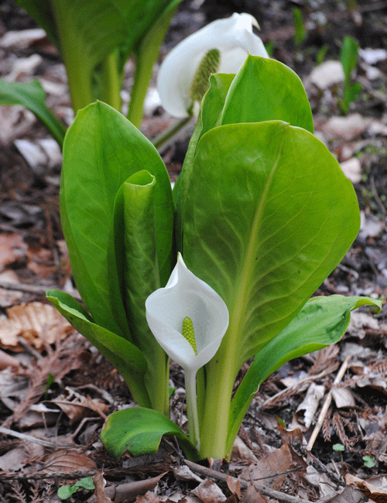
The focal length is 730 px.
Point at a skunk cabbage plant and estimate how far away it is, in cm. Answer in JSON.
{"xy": [227, 250], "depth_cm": 67.4}
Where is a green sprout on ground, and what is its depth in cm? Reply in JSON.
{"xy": [75, 487], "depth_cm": 73.1}
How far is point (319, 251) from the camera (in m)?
0.660
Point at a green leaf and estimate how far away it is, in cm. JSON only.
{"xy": [260, 239], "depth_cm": 66.2}
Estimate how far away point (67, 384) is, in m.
0.935
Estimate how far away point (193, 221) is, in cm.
67.1
